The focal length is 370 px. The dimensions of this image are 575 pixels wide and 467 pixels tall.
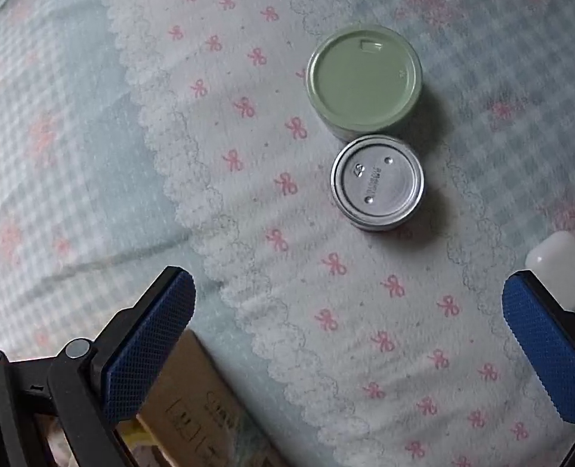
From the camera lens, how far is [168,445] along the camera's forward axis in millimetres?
157

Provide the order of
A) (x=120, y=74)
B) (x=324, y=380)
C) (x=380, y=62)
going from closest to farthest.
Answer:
(x=380, y=62) → (x=324, y=380) → (x=120, y=74)

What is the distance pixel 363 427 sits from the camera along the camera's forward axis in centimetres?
23.1

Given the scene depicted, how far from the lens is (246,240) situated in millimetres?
245

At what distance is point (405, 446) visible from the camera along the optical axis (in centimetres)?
22.4

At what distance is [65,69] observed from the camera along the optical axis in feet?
0.925

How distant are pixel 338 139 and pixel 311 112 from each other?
0.088 feet

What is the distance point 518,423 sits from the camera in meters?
0.204

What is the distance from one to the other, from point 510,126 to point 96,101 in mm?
327

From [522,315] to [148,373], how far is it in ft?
0.361

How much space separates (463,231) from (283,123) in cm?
13.9

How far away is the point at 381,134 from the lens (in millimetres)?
199

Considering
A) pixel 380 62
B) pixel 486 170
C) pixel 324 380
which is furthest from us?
pixel 324 380

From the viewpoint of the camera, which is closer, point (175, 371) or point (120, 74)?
point (175, 371)

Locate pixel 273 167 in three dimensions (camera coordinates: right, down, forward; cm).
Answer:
(-1.0, -4.3, 24.1)

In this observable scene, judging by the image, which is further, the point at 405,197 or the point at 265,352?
the point at 265,352

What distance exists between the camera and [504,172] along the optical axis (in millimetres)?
209

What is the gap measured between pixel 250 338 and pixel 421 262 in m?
0.125

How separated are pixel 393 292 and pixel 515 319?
128mm

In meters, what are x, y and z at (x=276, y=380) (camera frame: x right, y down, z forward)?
(-0.011, 0.104, 0.245)

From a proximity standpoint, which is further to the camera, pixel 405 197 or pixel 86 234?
pixel 86 234

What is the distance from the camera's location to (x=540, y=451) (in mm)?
197

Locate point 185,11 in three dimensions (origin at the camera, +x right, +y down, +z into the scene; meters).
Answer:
(-0.092, -0.176, 0.256)
